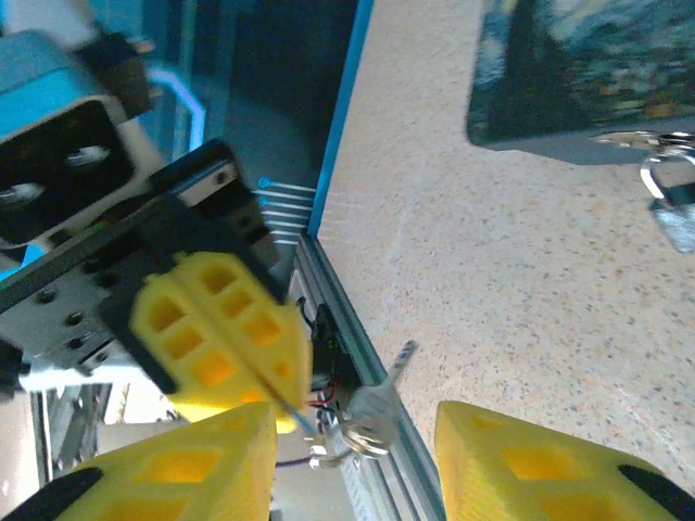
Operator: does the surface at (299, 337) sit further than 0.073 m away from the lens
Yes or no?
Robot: yes
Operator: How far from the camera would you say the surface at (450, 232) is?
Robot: 0.358 m
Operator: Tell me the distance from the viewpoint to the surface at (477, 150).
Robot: 0.333 m
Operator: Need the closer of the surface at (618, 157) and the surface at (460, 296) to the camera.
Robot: the surface at (618, 157)
